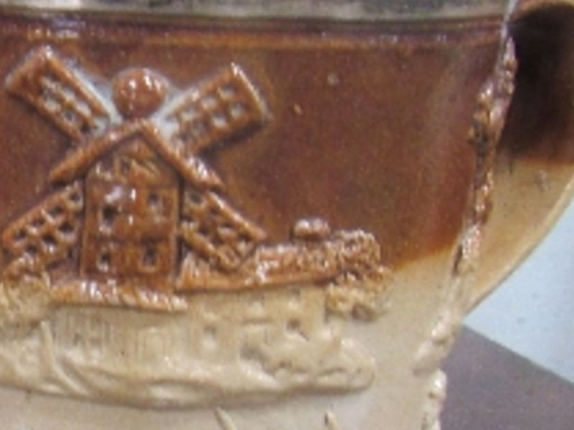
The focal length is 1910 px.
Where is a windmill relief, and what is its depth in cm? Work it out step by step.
Pixel: (167, 257)
Edges: (6, 88), (357, 389)
Span in pixels = sqrt((357 - 6)^2 + (389 - 88)^2) = 462 px
Actual span ≈ 6.3 cm
Distance = focal length * actual span / span in pixels = 1910 * 6.3 / 462 = 26.0 cm
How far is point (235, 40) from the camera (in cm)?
24.8
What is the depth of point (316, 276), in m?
0.262
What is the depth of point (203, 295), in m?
0.259
